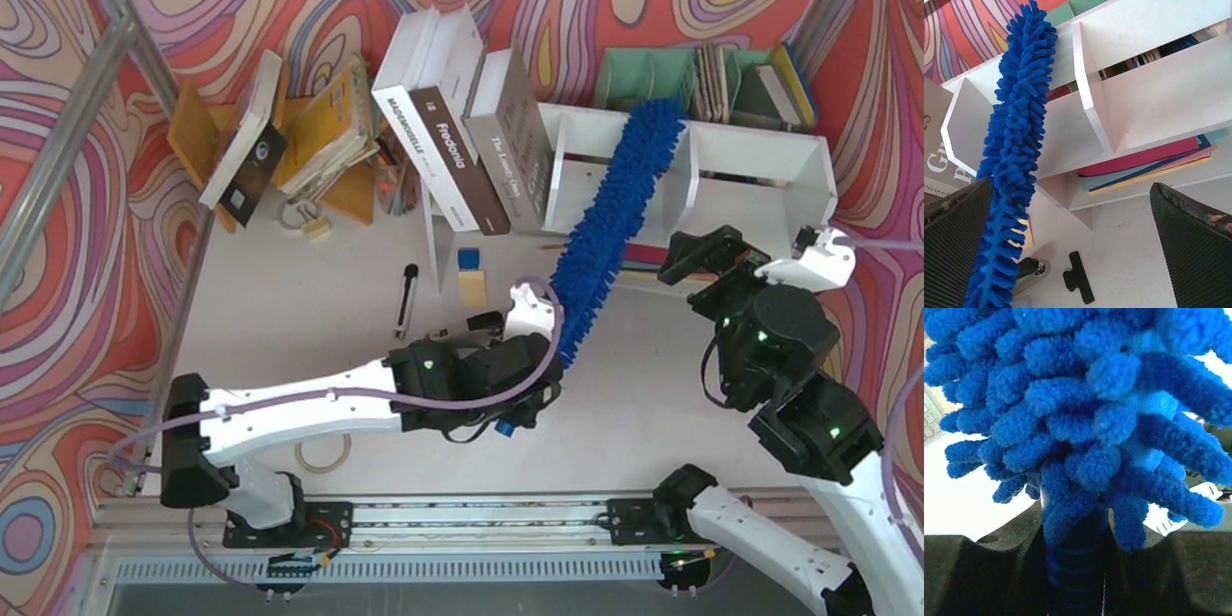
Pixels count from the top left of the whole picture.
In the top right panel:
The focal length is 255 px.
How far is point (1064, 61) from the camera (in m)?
0.364
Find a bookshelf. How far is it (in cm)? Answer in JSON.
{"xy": [1170, 96], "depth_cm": 33.5}
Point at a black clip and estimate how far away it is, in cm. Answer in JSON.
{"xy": [1079, 285], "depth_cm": 49.6}
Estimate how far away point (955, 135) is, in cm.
33.2
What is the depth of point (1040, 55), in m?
0.291
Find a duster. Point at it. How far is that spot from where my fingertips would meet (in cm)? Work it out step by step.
Where the fingertips would meet: pixel (1070, 186), depth ≈ 14.9 cm
Duster: pixel (1013, 148), depth ≈ 25.4 cm
Forward = object depth - fingertip depth = 25.4 - 14.9 = 10.5 cm
Right of the fingertips ≈ -5.8 cm
Down from the fingertips ≈ -2.6 cm
Distance = sqrt(forward^2 + right^2 + down^2) = sqrt(10.5^2 + (-5.8)^2 + (-2.6)^2) = 12.3 cm
